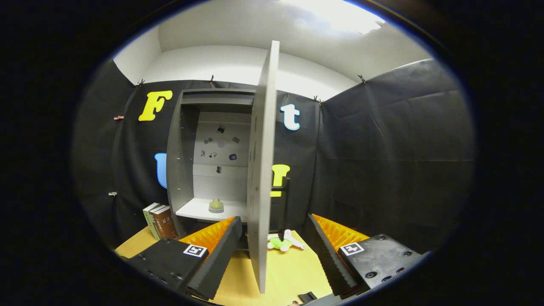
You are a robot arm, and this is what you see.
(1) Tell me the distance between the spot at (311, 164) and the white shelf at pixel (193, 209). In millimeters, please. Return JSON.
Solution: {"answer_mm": 1073}
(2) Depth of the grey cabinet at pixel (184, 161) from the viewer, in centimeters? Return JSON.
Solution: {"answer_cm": 60.2}
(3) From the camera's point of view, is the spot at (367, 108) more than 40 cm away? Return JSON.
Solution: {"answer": true}
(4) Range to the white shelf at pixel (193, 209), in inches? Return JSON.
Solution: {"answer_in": 21.5}
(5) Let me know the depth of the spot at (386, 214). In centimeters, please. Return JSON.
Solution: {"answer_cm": 62.0}
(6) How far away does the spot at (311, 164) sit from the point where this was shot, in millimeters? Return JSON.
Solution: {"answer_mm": 1292}
